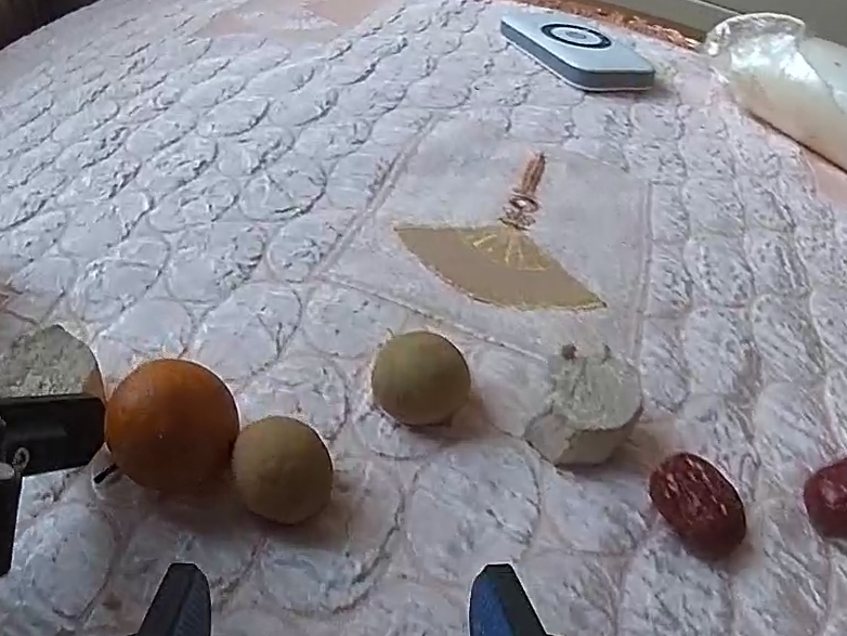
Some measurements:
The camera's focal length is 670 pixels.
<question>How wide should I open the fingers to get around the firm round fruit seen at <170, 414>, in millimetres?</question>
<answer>32</answer>
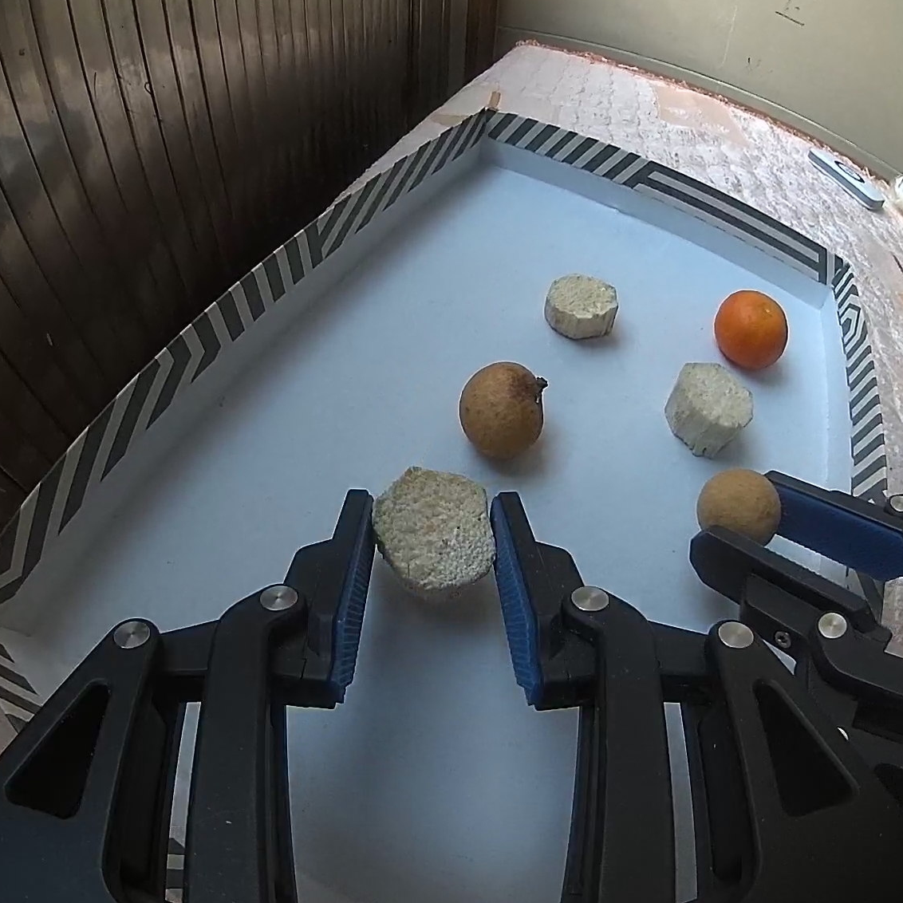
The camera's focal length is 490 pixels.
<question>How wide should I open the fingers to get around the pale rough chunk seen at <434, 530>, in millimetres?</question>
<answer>25</answer>
